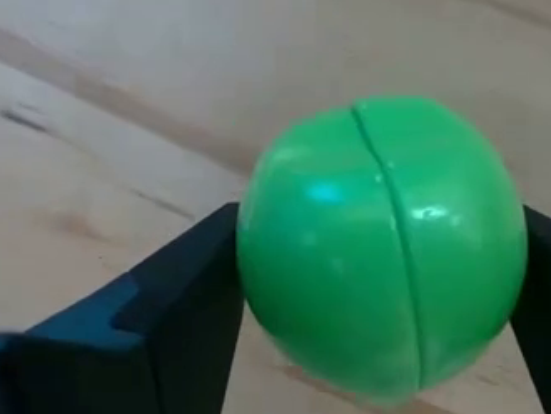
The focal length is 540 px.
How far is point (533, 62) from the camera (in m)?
0.116
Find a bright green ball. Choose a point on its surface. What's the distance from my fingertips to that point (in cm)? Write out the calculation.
Where the fingertips would meet: pixel (378, 225), depth ≈ 10.9 cm
Bright green ball: pixel (383, 241), depth ≈ 7.6 cm
Ahead = object depth - fingertip depth = 7.6 - 10.9 = -3.3 cm
Right of the fingertips ≈ -0.2 cm
Down from the fingertips ≈ -0.3 cm
Straight-line distance = sqrt(ahead^2 + right^2 + down^2) = sqrt((-3.3)^2 + (-0.2)^2 + (-0.3)^2) = 3.3 cm
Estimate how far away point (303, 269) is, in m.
0.078
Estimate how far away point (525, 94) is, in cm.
11.7
